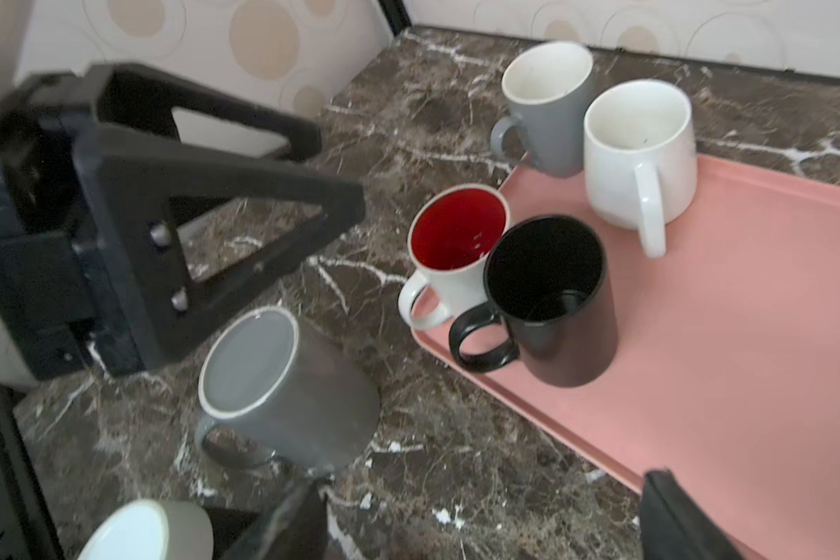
Working up from the photo's lower edge, would the white mug at column 641, row 171 be met sooner than the handle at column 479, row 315? -> no
With columns numbered from the right edge, is the column shift that would bring the pink tray at column 817, row 370 to the centre negative or positive? -> positive
After applying np.flipud to the image, which would appear lower, the handle or the white mug at column 641, row 171? -> the white mug
From the camera's view, to which side is the gripper displaced from the black mug at column 544, row 278, left or right? -> left
Is the gripper's horizontal pixel coordinate larger or smaller than the white mug at column 641, row 171's, when x is measured from the right edge of the camera image? -> larger
As the camera sees it, are both 'the gripper isn't right of the white mug at column 641, row 171' and 'the white mug at column 641, row 171 isn't left of the gripper' true? -> yes
